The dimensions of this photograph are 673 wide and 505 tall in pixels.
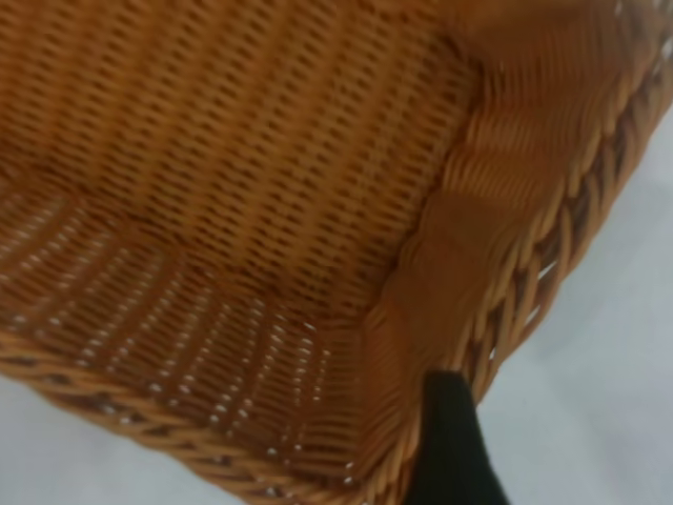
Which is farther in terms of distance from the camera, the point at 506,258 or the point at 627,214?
the point at 627,214

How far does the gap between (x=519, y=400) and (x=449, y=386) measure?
0.18 m

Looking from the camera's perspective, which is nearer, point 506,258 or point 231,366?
point 506,258

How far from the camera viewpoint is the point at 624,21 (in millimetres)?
175

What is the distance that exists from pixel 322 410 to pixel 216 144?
0.12 m

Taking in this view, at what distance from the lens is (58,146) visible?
267 mm

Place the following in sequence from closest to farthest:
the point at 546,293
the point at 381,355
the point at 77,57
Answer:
the point at 546,293, the point at 381,355, the point at 77,57

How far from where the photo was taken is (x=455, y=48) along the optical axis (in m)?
0.24

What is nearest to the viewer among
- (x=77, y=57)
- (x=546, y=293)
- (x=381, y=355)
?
(x=546, y=293)

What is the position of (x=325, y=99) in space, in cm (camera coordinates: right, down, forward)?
(-0.2, -6.3, 25.4)

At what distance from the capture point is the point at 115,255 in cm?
25.9

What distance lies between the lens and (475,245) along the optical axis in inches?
7.97

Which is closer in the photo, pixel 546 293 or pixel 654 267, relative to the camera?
pixel 546 293

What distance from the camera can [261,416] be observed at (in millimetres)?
219

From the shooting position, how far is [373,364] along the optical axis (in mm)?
231

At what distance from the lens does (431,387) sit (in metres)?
0.12

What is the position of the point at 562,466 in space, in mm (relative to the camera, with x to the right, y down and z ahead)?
(102, 93, 286)

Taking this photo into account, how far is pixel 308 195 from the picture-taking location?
262 mm

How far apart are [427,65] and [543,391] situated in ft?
0.48

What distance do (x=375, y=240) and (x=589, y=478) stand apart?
0.472 ft

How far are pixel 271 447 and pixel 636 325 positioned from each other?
163 mm

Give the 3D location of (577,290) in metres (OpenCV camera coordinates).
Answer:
(0.103, 0.014, 0.269)

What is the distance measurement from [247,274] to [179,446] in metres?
0.09
